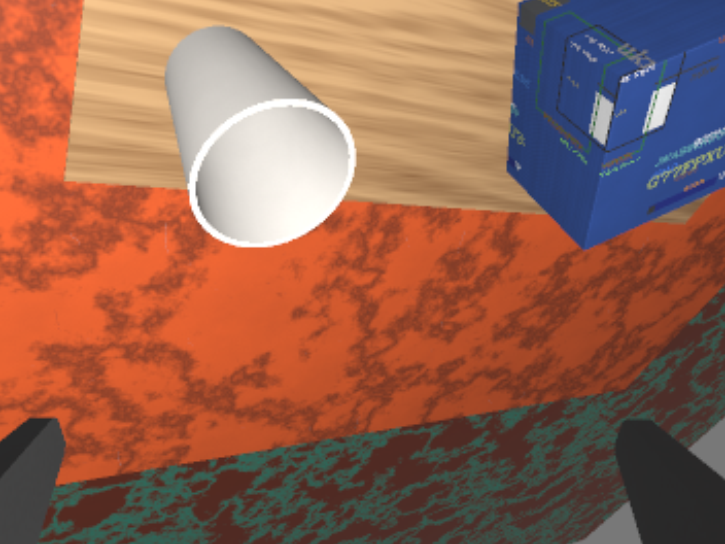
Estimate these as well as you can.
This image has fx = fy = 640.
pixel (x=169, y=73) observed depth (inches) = 12.9
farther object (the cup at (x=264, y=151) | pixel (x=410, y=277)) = pixel (x=410, y=277)
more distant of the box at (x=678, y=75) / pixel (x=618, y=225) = pixel (x=618, y=225)
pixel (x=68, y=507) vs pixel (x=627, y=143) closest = pixel (x=627, y=143)
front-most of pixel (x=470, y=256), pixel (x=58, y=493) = pixel (x=470, y=256)
